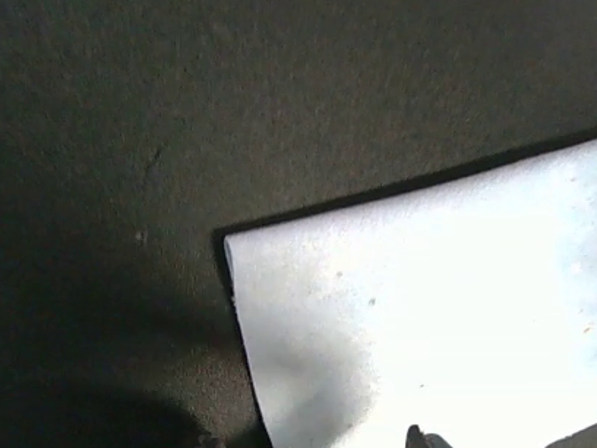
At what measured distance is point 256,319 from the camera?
3.77 inches

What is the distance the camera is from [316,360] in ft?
0.336

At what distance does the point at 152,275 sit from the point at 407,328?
50mm

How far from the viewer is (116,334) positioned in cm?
8.6

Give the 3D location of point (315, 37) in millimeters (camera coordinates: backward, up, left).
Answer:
(-94, 30, -3)

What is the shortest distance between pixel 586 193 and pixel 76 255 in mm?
105

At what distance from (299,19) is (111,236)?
0.044 metres

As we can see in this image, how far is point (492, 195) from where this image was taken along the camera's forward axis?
0.114 m

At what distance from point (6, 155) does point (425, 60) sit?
0.069 meters

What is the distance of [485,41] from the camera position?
10.9 centimetres

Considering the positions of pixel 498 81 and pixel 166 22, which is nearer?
pixel 166 22

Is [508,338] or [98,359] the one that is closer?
[98,359]

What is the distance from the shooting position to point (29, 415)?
83 millimetres

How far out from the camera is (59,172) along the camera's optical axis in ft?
0.264

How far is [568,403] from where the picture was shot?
13.5cm

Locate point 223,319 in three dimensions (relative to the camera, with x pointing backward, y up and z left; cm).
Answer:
(-9.4, -1.6, 1.2)

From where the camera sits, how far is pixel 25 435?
3.26 inches

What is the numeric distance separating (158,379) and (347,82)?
0.057m

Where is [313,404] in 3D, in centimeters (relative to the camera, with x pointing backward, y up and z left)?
(-10.3, -3.3, -0.3)

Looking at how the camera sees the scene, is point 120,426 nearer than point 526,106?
Yes
